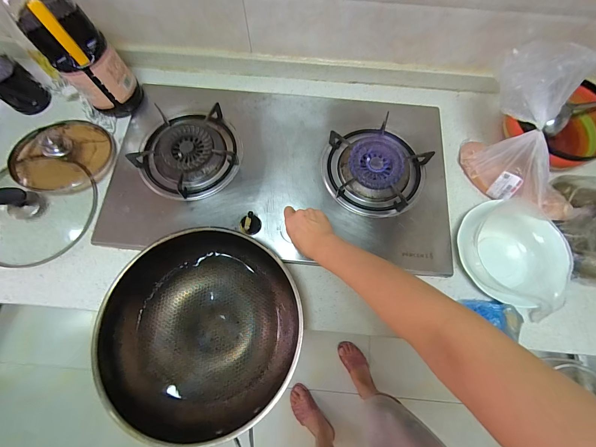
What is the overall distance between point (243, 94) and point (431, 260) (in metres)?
0.553

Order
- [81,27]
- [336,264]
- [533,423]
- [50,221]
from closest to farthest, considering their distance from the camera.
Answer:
[533,423], [336,264], [81,27], [50,221]

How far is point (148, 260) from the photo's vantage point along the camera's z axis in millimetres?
495

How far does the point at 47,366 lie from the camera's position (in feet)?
4.088

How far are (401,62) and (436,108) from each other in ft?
0.430

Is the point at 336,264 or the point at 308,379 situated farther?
the point at 308,379

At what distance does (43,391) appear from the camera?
1226 millimetres

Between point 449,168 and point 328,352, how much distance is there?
92.4 cm

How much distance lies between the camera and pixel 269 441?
105.2cm

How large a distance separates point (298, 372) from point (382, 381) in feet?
1.103

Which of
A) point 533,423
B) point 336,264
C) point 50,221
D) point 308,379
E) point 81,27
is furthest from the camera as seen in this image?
point 308,379

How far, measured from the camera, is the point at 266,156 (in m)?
0.620

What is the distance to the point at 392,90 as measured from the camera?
684mm

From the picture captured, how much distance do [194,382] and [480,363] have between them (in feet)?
1.398

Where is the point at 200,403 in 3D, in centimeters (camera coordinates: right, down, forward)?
(-15.5, 28.6, 45.0)

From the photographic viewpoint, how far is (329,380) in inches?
46.61

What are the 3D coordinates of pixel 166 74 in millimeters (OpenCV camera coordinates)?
(-322, -365, 693)

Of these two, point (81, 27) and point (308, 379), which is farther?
point (308, 379)

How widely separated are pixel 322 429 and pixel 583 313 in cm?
87.8

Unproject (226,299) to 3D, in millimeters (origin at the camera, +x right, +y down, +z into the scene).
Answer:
(-133, 141, 524)

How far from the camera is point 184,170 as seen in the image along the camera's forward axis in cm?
58.1

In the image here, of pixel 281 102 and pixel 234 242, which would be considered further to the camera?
pixel 281 102

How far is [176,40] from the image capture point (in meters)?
0.636
